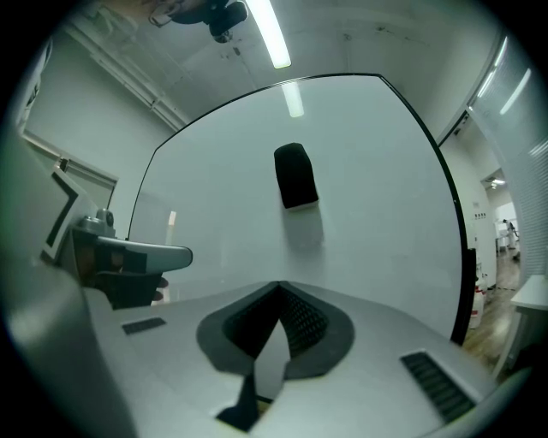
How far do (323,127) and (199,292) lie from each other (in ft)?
1.44

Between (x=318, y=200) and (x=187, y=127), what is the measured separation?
26.94 inches

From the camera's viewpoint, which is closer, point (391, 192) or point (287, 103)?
point (391, 192)

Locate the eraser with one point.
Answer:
[295, 177]

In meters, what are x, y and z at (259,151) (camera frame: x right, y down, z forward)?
(-0.038, -0.145, 0.262)

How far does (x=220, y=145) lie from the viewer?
0.32 metres

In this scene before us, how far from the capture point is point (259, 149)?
0.867 ft

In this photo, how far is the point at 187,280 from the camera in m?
0.25

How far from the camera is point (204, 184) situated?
0.29 metres

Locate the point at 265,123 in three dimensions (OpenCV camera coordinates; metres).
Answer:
(-0.029, -0.240, 0.283)

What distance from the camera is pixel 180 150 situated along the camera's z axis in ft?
1.32

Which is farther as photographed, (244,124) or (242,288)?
(244,124)

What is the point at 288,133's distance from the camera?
0.25 metres

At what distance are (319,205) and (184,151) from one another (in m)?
0.50

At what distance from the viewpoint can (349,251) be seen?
168 mm

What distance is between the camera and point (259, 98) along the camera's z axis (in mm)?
327

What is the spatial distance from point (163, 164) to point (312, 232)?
25.50 inches

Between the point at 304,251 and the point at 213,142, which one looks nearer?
the point at 304,251
